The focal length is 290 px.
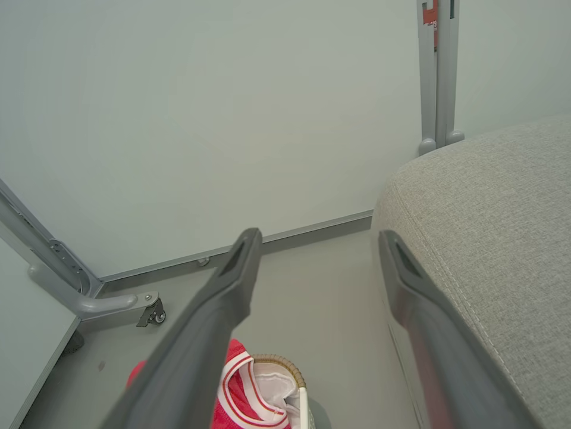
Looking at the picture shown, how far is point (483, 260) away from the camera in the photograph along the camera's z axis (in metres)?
0.233

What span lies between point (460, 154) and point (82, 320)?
35.62 inches

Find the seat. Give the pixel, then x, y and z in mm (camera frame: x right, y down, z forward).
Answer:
(552, 238), at (215, 19, 213)

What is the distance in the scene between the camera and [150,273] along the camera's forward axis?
37.51 inches

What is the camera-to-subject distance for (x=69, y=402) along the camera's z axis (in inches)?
26.04

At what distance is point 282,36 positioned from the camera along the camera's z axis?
53.8 cm

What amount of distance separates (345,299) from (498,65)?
1.943 feet

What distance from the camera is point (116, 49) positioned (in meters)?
0.546

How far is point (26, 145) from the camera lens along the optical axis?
0.645 metres

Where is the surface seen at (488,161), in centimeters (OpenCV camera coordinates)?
(23.6, -6.2, 31.7)

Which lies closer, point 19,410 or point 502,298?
point 502,298

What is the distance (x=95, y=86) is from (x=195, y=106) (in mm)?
189

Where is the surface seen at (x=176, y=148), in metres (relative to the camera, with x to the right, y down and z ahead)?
(-0.237, -0.145, 0.658)

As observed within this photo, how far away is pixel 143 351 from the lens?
2.327 ft

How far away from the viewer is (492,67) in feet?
1.832

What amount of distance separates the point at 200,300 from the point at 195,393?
0.075 feet

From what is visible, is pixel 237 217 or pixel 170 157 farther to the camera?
pixel 237 217

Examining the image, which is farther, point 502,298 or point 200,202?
point 200,202
